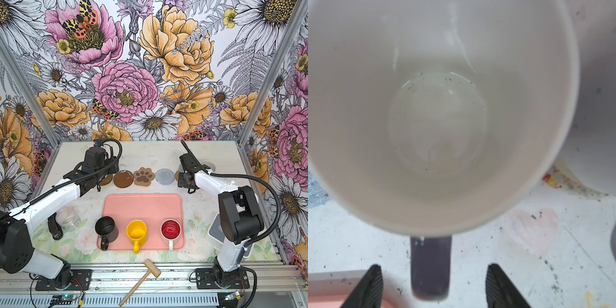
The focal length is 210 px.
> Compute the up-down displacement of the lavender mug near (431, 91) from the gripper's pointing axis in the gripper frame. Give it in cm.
Up: 6.3 cm.
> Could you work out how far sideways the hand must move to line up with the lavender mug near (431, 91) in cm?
Left: 0.3 cm.
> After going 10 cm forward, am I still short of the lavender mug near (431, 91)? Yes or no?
No.
